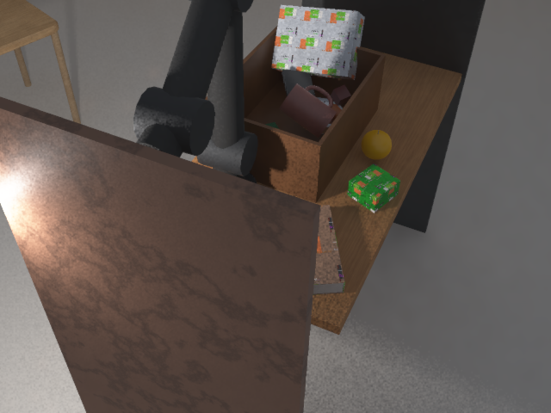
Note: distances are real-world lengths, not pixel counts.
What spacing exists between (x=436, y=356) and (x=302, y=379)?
43.45 inches

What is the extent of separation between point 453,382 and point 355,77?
37.29 inches

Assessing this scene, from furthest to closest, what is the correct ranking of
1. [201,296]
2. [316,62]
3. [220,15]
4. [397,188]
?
1. [316,62]
2. [397,188]
3. [220,15]
4. [201,296]

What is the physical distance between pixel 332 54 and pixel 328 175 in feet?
1.088

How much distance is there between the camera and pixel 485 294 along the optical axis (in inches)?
85.09

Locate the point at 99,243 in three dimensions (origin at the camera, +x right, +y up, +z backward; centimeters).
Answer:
(-26.3, -5.5, -99.5)

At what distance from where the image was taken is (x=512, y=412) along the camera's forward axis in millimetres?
1864

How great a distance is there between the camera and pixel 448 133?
2.028 metres

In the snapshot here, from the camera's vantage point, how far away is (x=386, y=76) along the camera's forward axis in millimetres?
1859

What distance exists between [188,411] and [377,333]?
92.1 centimetres

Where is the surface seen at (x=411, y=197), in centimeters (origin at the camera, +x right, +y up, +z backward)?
(47.4, 3.2, -227.2)

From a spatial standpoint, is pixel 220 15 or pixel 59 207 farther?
pixel 220 15

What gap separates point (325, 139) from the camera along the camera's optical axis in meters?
1.389

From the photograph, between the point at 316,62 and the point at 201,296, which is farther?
the point at 316,62

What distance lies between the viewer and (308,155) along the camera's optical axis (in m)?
1.408

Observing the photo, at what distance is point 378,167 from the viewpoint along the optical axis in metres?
1.515

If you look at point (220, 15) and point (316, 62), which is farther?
point (316, 62)

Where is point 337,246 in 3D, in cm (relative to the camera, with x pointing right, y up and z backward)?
(12.8, -8.3, -135.9)

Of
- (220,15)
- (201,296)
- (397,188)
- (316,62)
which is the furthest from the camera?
(316,62)

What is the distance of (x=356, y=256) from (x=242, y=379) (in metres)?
0.416

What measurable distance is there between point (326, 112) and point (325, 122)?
25 mm

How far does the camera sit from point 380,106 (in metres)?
1.758

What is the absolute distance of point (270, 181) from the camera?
1520 mm
